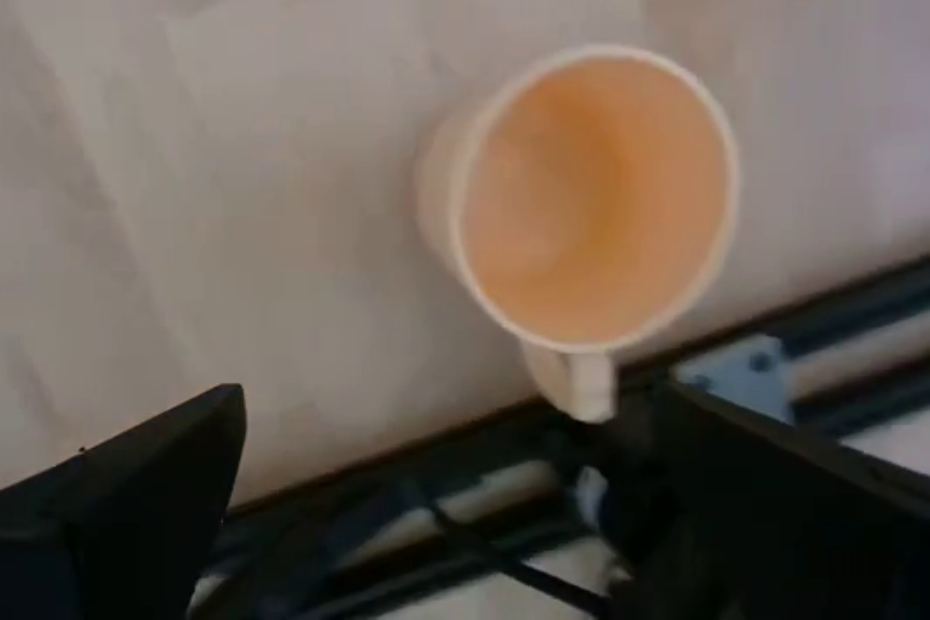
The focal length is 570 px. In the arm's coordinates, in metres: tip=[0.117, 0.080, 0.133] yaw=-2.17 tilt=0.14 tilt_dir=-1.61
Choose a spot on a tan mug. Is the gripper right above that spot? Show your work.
Tan mug: pixel (577, 166)
Where the gripper would land: (378, 259)
Error right in the image ≈ 0.086 m
Error up in the image ≈ 0.039 m
Image right, in the arm's axes = (cos(yaw), sin(yaw)) = (cos(-2.17), sin(-2.17)) = (-0.564, -0.826)
Image up, in the arm's axes = (-sin(yaw), cos(yaw)) = (0.826, -0.564)
Move = error right × image right + error up × image up = 0.086 × (-0.564, -0.826) + 0.039 × (0.826, -0.564) = (-0.016, -0.093) m
New position = tip + move = (0.117, 0.080) + (-0.016, -0.093) = (0.101, -0.013) m
Length of the move = √((-0.016)² + (-0.093)²) = 0.094 m
Lined up (within 0.02 m)? 0.094 ≥ 0.02, so no
